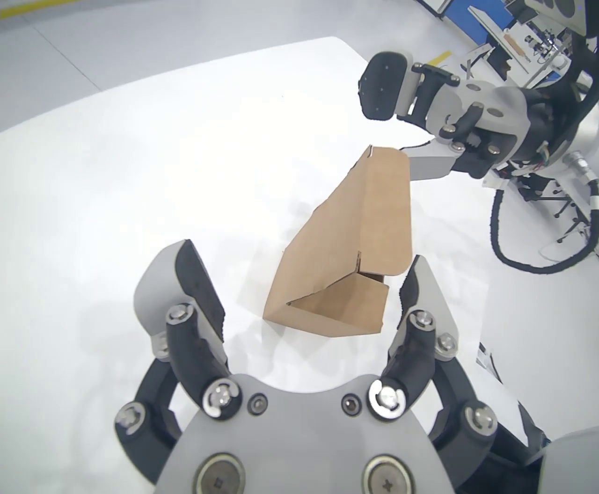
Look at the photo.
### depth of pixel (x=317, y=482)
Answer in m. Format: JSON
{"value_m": 0.046}

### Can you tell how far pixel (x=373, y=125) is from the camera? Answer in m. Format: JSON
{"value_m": 0.433}

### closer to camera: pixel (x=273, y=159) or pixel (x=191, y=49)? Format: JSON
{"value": "pixel (x=273, y=159)"}

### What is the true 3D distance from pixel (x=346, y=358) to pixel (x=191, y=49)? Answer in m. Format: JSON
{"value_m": 1.699}

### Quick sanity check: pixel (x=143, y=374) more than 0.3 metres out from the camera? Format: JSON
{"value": false}

